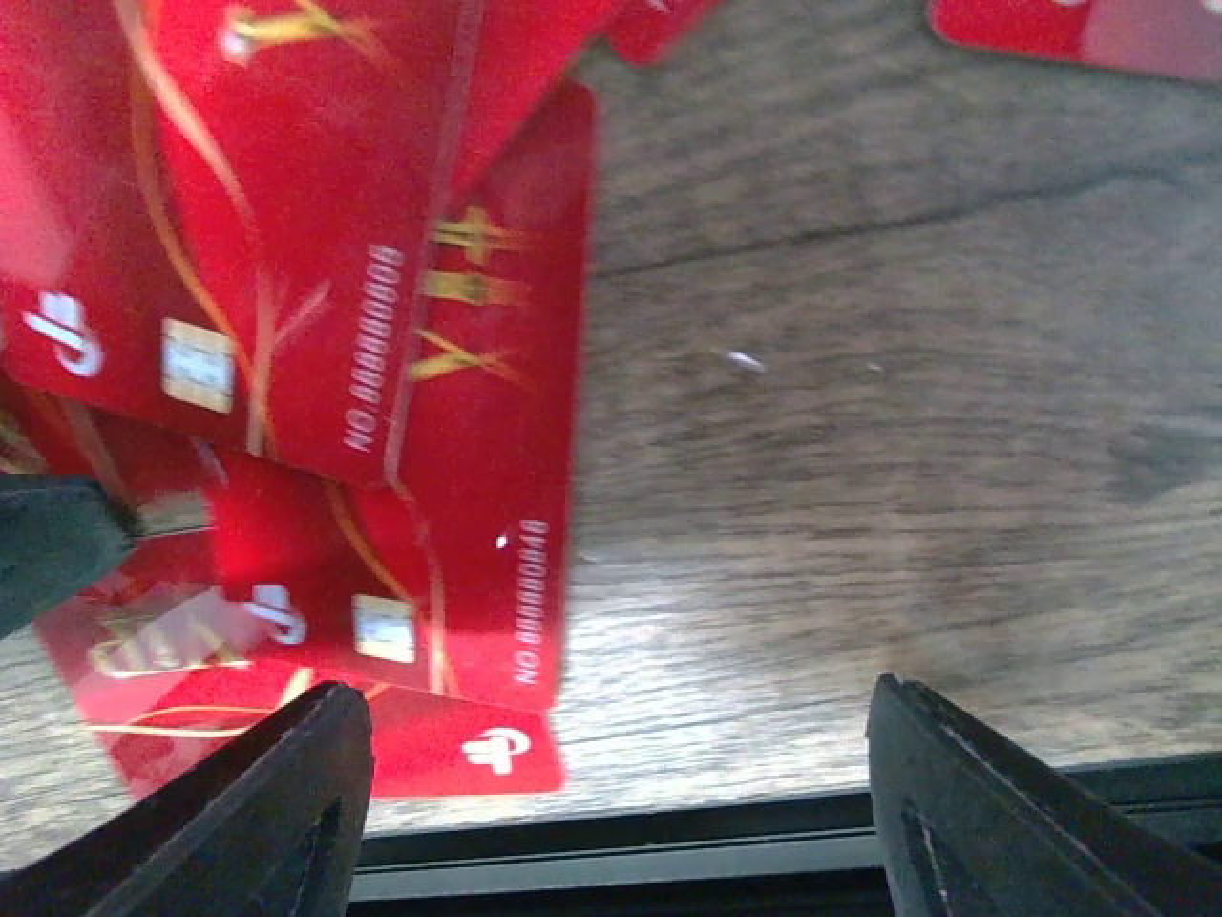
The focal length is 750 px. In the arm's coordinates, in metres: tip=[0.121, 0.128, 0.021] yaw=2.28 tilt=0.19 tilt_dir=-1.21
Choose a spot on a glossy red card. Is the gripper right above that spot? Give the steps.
Glossy red card: pixel (226, 172)
Going straight down, the gripper lands at: (635, 663)
Offset right in the picture ≈ -0.048 m
Offset up in the picture ≈ 0.066 m
Picture right, in the arm's axes = (cos(yaw), sin(yaw)) = (cos(2.28), sin(2.28)) = (-0.651, 0.759)
Picture up, in the arm's axes = (-sin(yaw), cos(yaw)) = (-0.759, -0.651)
Move = offset right · picture right + offset up · picture up = -0.048 · (-0.651, 0.759) + 0.066 · (-0.759, -0.651) = (-0.019, -0.079) m
Goal = tip + move = (0.121, 0.128) + (-0.019, -0.079) = (0.102, 0.049) m
Distance to move = √((-0.019)² + (-0.079)²) = 0.081 m
Lined up (within 0.02 m)? 0.081 ≥ 0.02, so no
